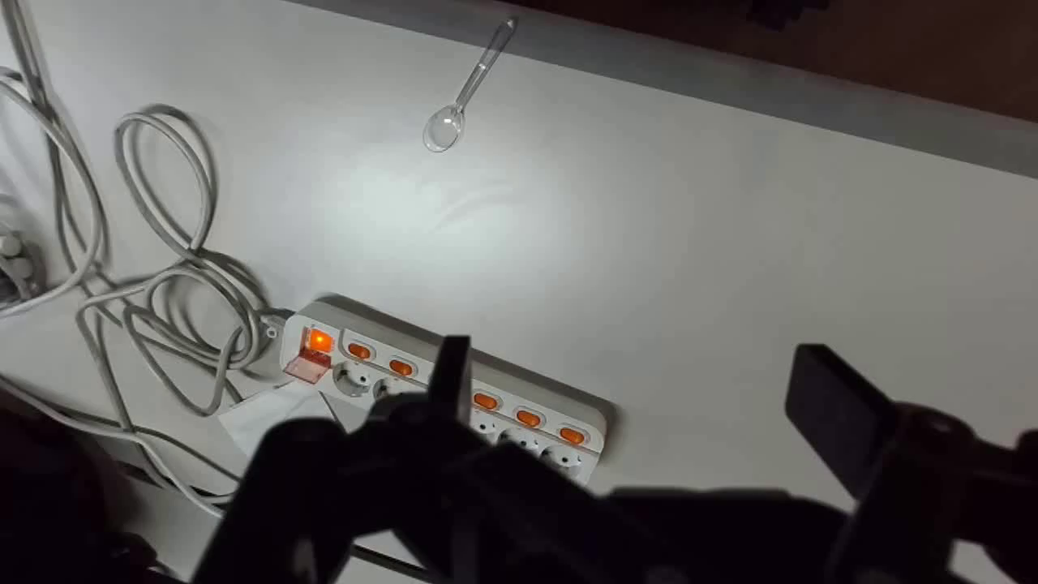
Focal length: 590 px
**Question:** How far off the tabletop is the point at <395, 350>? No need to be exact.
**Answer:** about 0.03 m

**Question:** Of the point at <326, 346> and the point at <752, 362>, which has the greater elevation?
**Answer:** the point at <326, 346>

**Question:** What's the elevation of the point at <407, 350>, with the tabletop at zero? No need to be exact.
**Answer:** about 0.03 m

